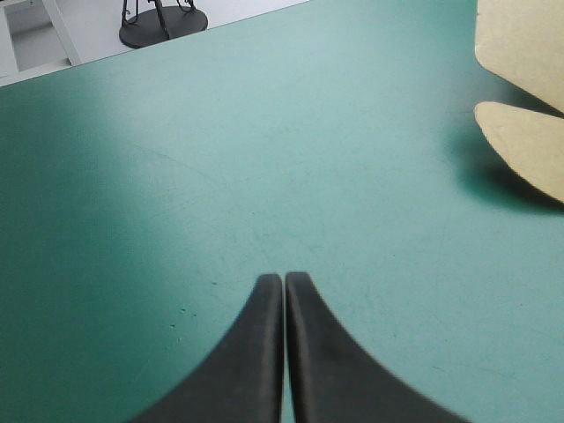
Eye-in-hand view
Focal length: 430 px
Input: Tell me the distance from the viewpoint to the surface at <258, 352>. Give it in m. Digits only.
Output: 0.079
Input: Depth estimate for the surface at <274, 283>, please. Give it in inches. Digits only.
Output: 4.2
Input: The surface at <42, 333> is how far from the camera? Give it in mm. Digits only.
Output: 321
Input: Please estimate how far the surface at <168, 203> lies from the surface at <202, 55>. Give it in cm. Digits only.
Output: 27.0
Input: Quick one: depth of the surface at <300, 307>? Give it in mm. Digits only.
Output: 95
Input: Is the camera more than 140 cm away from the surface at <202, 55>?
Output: No
